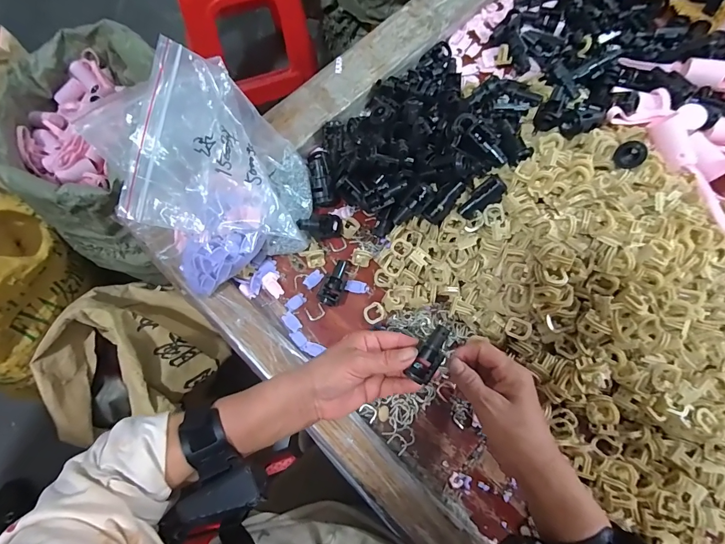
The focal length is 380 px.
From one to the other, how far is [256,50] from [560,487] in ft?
5.363

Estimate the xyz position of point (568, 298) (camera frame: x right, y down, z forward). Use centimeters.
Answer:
(20.5, 2.8, 39.7)

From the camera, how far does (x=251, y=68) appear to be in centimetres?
148.0

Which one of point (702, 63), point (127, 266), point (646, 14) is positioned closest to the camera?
point (702, 63)

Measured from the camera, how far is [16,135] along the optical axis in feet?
2.215

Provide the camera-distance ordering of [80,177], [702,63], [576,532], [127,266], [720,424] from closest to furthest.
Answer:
[576,532], [720,424], [702,63], [80,177], [127,266]

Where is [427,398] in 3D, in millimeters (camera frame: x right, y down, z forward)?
(70, 138, 414)

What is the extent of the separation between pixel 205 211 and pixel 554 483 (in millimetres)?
387

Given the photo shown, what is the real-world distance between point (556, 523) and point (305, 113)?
0.484 meters

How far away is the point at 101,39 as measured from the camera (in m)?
0.705

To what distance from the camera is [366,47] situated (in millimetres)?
513

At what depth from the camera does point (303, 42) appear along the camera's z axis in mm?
1106

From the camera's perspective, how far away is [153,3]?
147.1 centimetres

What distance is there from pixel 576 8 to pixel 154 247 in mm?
657

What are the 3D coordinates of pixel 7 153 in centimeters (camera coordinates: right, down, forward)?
(-60.6, -20.1, 60.9)

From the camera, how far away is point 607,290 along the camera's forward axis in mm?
393

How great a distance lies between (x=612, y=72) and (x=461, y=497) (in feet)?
1.782

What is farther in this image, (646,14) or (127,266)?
(127,266)

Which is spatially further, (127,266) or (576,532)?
(127,266)

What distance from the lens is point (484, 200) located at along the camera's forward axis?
427 millimetres

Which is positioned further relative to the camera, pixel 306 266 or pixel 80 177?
pixel 80 177

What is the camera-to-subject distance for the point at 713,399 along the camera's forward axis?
0.389m

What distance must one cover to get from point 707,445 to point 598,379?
12.4 centimetres
